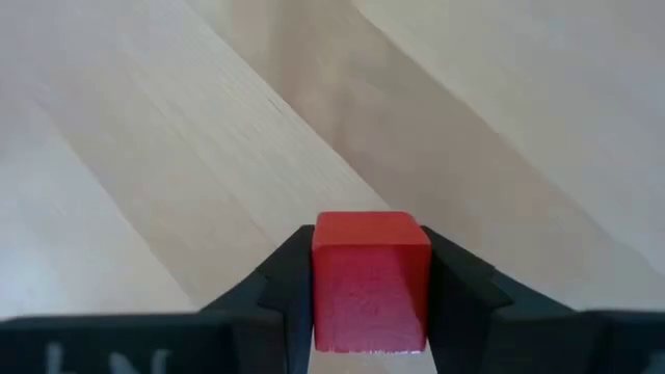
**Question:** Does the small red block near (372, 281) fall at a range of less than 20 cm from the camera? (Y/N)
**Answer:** Y

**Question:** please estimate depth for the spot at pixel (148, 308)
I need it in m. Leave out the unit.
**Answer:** 0.163

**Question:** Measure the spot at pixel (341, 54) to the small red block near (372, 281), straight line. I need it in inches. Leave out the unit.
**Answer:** 4.1

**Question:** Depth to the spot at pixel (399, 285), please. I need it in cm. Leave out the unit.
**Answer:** 8.4

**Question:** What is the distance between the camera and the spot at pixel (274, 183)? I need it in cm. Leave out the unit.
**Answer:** 15.2

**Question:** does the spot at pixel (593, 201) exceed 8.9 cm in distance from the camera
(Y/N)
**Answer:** Y

